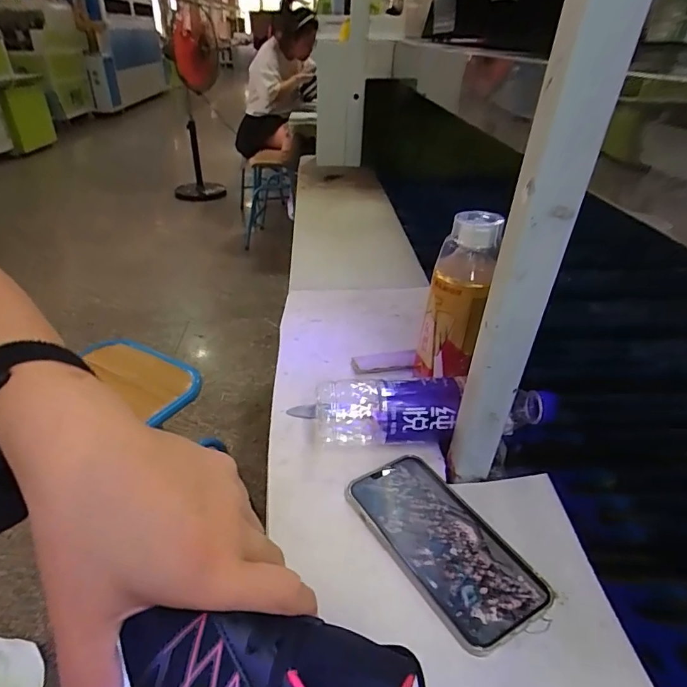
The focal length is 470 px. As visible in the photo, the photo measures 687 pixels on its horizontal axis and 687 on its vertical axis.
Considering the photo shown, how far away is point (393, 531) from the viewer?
368mm

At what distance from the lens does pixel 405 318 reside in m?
0.671

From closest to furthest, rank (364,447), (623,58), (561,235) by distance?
(623,58), (561,235), (364,447)

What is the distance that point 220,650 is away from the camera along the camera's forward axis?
0.197 m

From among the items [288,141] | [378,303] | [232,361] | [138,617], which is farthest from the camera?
[288,141]

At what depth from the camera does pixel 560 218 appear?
0.303 m

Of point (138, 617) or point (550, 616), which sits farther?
point (550, 616)

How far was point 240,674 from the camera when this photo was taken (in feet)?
0.630

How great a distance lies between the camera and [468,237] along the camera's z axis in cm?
45.5

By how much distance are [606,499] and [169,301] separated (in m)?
2.195

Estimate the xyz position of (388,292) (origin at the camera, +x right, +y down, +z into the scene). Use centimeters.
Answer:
(6.9, -7.6, 75.6)

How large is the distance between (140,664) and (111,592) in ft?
0.118

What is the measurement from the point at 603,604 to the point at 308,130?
2.484 meters

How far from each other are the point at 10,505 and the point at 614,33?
0.387 metres

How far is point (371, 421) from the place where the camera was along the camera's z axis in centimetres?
47.2

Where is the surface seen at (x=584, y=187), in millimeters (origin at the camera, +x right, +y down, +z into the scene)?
(136, -87, 288)

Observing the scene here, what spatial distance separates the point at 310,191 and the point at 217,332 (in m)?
0.906

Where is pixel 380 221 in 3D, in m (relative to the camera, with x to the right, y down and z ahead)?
(0.083, -0.282, 1.149)

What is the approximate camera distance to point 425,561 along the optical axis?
0.345 meters

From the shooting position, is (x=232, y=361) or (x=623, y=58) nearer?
(x=623, y=58)

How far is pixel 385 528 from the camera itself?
371 mm

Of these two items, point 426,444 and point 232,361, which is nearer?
point 426,444

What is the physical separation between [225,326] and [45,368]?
6.280ft
